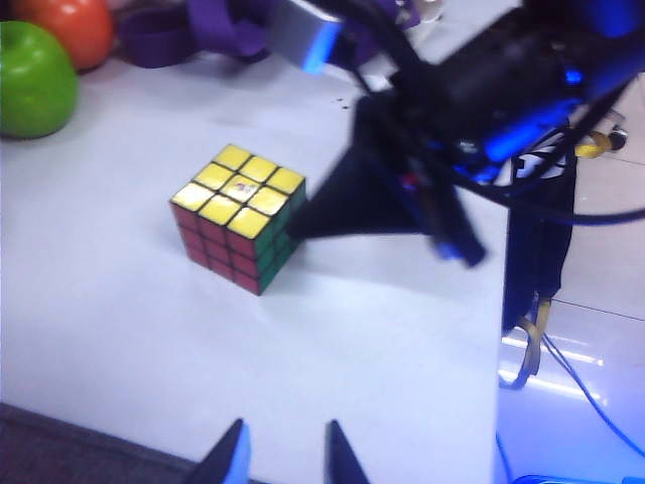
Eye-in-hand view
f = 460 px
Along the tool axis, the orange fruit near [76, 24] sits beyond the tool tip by 34.1 centimetres.
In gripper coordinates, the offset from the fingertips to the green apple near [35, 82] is 20.2 centimetres left, 2.2 centimetres up and 27.2 centimetres forward.
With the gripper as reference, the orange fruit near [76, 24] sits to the left.
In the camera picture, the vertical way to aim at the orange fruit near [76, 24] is up.
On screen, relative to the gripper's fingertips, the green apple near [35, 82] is higher.
